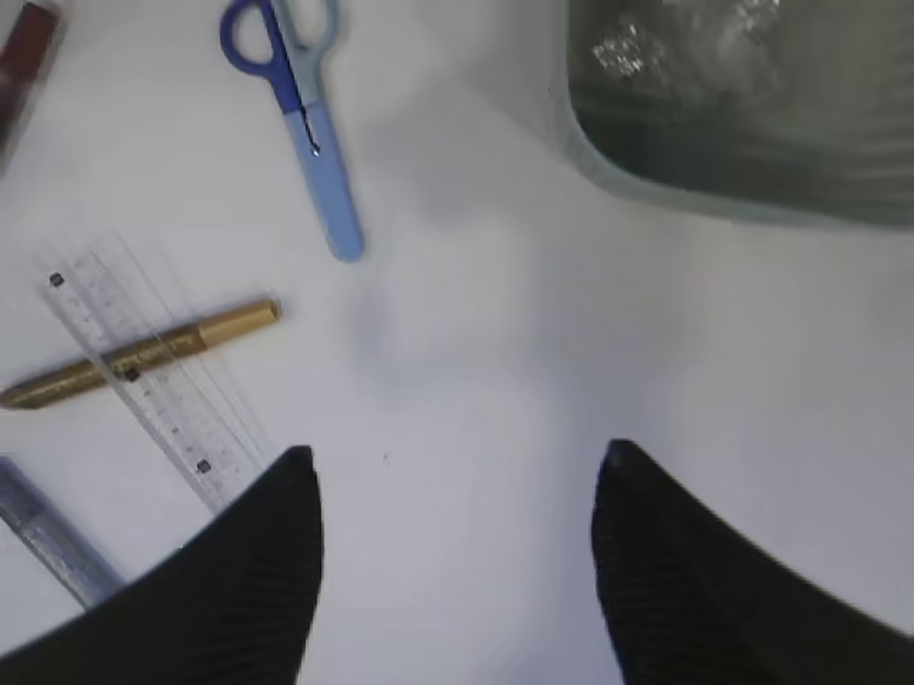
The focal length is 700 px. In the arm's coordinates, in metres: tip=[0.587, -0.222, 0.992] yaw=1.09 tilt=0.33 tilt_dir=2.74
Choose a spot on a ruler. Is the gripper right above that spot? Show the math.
Ruler: pixel (93, 288)
Spot straight below the gripper: (457, 329)
Offset right in the picture: about -0.164 m
Offset up in the picture: about 0.018 m
Picture right, in the arm's axes = (cos(yaw), sin(yaw)) = (cos(1.09), sin(1.09)) = (0.462, 0.887)
Picture up, in the arm's axes = (-sin(yaw), cos(yaw)) = (-0.887, 0.462)
Move = offset right * picture right + offset up * picture up = -0.164 * (0.462, 0.887) + 0.018 * (-0.887, 0.462) = (-0.092, -0.137) m
Target = tip + move = (0.587, -0.222) + (-0.092, -0.137) = (0.495, -0.359) m
Distance to move = sqrt((-0.092)^2 + (-0.137)^2) = 0.165 m
Lined up (within 0.02 m)? 0.165 >= 0.02, so no
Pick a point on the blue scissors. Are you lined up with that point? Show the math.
Blue scissors: pixel (293, 67)
Spot straight below the gripper: (457, 329)
Offset right in the picture: about -0.072 m
Offset up in the picture: about 0.117 m
Picture right, in the arm's axes = (cos(yaw), sin(yaw)) = (cos(1.09), sin(1.09)) = (0.462, 0.887)
Picture up, in the arm's axes = (-sin(yaw), cos(yaw)) = (-0.887, 0.462)
Move = offset right * picture right + offset up * picture up = -0.072 * (0.462, 0.887) + 0.117 * (-0.887, 0.462) = (-0.137, -0.010) m
Target = tip + move = (0.587, -0.222) + (-0.137, -0.010) = (0.450, -0.232) m
Distance to move = sqrt((-0.137)^2 + (-0.010)^2) = 0.137 m
Lined up (within 0.02 m)? 0.137 >= 0.02, so no
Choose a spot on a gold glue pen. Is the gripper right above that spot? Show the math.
Gold glue pen: pixel (186, 341)
Spot straight below the gripper: (457, 329)
Offset right in the picture: about -0.118 m
Offset up in the picture: about -0.004 m
Picture right, in the arm's axes = (cos(yaw), sin(yaw)) = (cos(1.09), sin(1.09)) = (0.462, 0.887)
Picture up, in the arm's axes = (-sin(yaw), cos(yaw)) = (-0.887, 0.462)
Move = offset right * picture right + offset up * picture up = -0.118 * (0.462, 0.887) + (-0.004) * (-0.887, 0.462) = (-0.051, -0.107) m
Target = tip + move = (0.587, -0.222) + (-0.051, -0.107) = (0.536, -0.329) m
Distance to move = sqrt((-0.051)^2 + (-0.107)^2) = 0.119 m
Lined up (within 0.02 m)? 0.119 >= 0.02, so no
